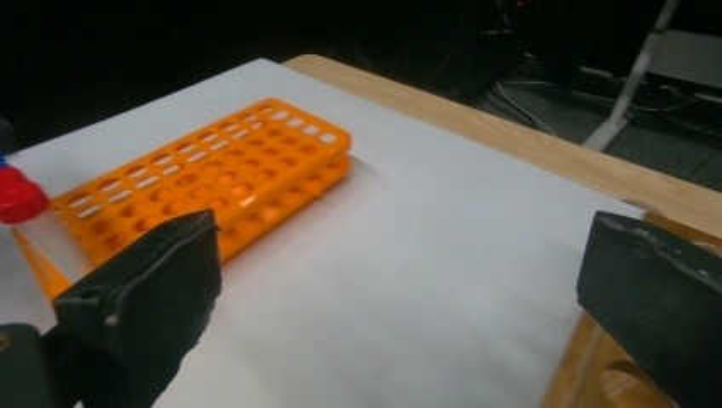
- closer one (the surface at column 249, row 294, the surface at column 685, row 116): surface at column 249, row 294
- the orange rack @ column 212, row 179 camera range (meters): 0.29
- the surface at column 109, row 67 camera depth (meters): 0.92
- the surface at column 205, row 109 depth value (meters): 0.48
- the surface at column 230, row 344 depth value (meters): 0.24
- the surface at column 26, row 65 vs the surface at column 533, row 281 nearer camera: surface at column 533, row 281
